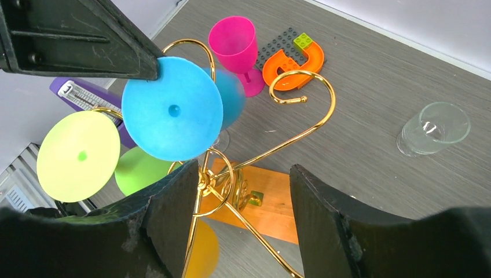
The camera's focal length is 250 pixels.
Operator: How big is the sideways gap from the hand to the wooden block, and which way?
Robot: 0.046 m to the right
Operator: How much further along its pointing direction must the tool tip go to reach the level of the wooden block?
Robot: 0.105 m
